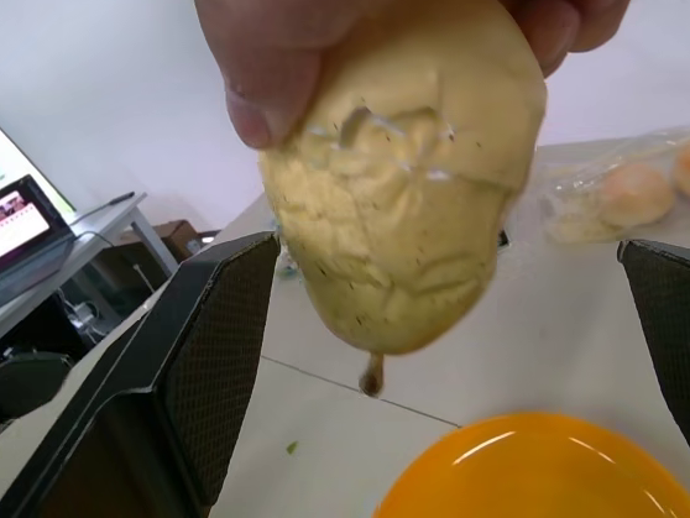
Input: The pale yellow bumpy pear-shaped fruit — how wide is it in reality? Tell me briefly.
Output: Best guess: 6.0cm.
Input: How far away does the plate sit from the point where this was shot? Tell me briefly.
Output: I'd estimate 30.2cm.
